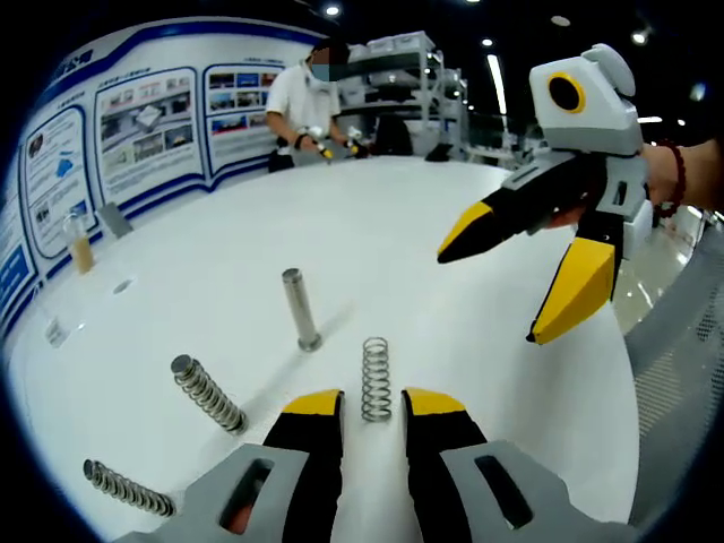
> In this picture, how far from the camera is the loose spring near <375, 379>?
13.0 cm
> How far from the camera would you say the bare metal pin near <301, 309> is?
13.9 cm
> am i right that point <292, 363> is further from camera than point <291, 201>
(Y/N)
N
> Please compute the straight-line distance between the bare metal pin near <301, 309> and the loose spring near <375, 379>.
6.0 cm
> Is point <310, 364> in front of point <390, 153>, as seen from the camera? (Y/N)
Y
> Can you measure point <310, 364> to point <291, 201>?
44.1 cm
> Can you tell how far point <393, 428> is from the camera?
10.8 cm
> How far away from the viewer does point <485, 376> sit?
12.9 cm
